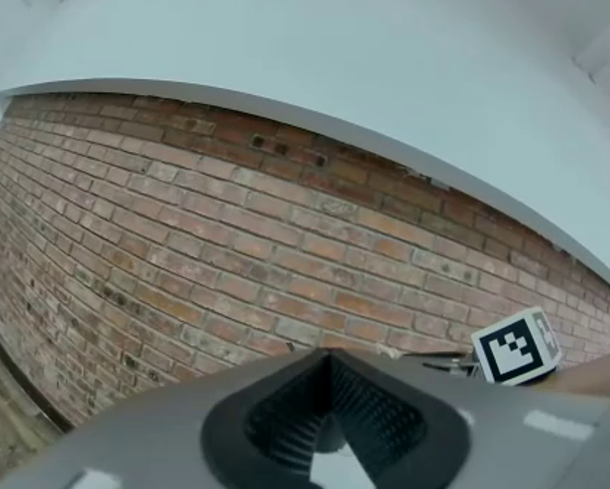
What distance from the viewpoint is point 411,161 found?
1.694ft

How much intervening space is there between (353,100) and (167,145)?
571 mm

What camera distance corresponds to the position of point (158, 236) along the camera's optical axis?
589mm

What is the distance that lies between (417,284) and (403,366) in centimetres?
55.5

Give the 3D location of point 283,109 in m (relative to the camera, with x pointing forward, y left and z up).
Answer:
(0.502, 0.060, 0.336)

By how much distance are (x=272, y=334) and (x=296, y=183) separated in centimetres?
40.8

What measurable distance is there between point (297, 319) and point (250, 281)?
157 mm

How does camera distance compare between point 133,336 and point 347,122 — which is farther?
point 133,336

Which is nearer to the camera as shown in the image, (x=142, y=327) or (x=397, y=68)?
(x=397, y=68)

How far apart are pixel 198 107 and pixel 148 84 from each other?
0.581 feet

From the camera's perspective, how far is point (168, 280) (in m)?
0.576

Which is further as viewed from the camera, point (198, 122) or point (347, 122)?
point (198, 122)

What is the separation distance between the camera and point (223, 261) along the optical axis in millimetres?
578

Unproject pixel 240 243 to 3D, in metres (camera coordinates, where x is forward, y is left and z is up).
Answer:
(0.583, 0.171, 0.002)

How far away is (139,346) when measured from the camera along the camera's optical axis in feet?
1.827

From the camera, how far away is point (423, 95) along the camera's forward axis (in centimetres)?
46.6

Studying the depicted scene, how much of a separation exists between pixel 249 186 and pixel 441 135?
0.521 meters

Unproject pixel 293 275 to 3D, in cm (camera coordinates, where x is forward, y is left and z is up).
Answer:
(57.1, 3.1, -8.2)

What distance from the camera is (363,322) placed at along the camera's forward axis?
0.553 metres

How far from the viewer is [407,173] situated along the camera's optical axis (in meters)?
0.592

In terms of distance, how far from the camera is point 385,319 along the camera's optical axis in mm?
552
